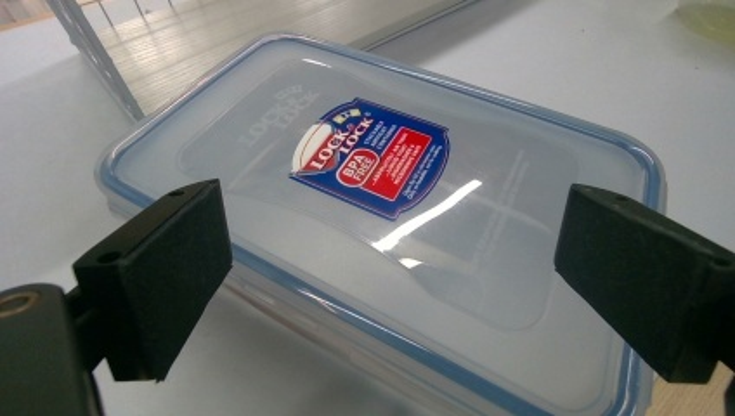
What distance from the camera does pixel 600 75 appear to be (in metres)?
0.287

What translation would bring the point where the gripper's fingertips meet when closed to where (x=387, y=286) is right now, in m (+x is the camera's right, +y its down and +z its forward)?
(0.000, 0.031, 0.065)

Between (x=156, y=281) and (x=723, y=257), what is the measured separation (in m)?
0.101

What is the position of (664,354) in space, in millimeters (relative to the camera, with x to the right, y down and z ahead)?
(58, 29, 73)

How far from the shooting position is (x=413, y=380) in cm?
15.4

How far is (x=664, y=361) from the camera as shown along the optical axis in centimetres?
7.3

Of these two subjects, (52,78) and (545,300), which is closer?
(545,300)

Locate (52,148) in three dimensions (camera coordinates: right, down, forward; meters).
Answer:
(-0.197, -0.037, 0.235)

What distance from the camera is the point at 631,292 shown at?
0.263ft

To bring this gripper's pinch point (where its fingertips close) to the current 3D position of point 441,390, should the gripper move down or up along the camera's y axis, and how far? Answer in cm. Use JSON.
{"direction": "down", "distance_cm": 6.7}

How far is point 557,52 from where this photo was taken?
305 millimetres

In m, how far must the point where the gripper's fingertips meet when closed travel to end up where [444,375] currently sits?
0.075

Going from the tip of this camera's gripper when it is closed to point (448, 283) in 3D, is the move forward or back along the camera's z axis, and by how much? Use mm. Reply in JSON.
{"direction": "forward", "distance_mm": 70}

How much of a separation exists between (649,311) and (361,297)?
0.380ft

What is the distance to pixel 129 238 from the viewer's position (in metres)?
0.066

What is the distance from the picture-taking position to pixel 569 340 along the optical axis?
0.539 feet

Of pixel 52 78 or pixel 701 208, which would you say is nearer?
pixel 701 208

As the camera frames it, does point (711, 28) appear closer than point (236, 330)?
No

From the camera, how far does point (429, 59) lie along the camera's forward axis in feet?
0.977

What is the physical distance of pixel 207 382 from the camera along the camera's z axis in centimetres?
15.2

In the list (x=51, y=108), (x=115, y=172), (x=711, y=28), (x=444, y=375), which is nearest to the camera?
(x=444, y=375)

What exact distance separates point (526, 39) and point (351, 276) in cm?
26.5

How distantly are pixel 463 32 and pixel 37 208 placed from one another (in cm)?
32.8

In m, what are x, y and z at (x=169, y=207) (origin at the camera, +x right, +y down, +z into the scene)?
(-0.041, 0.000, 0.078)

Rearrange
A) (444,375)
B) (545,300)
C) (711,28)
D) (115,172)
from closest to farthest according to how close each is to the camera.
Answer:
(444,375)
(545,300)
(115,172)
(711,28)

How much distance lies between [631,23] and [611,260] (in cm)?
35.8
